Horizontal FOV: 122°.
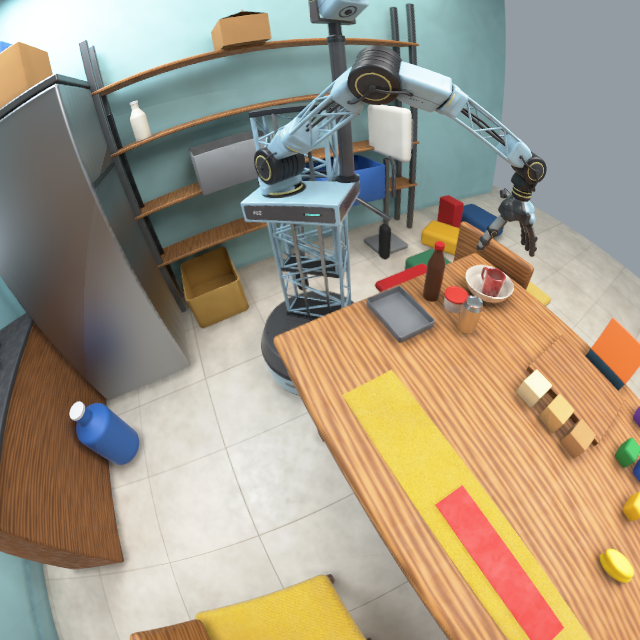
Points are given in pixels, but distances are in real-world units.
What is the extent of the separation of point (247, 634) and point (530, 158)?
1.51 meters

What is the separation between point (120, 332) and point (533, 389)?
6.118 feet

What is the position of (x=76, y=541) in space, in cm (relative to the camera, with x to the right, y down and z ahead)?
(-106.1, 96.5, 74.2)

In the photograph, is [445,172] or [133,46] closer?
[133,46]

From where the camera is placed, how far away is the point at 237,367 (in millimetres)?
1808

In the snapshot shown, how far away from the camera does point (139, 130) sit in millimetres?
1282

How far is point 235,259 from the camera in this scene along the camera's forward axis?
8.145 feet

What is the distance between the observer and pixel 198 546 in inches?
41.88

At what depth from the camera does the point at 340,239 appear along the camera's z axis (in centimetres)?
120.7

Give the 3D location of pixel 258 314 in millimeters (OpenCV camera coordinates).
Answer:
(-440, -39, 2121)

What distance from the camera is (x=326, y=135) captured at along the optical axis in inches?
27.60

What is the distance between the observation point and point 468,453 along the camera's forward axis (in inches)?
24.55

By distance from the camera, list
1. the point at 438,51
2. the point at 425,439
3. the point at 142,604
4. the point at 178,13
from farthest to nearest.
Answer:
the point at 438,51, the point at 178,13, the point at 142,604, the point at 425,439

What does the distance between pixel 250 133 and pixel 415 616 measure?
9.515ft

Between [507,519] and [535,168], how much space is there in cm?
85.7

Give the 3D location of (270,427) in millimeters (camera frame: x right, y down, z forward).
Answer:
(-262, 569, 1510)

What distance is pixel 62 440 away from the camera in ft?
3.38

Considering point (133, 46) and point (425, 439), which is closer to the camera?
point (425, 439)

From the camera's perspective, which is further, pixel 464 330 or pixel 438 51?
pixel 438 51

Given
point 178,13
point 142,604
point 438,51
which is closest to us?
point 142,604

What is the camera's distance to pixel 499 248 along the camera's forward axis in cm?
107.4

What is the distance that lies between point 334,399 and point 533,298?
854mm

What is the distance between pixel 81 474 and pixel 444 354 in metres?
1.74
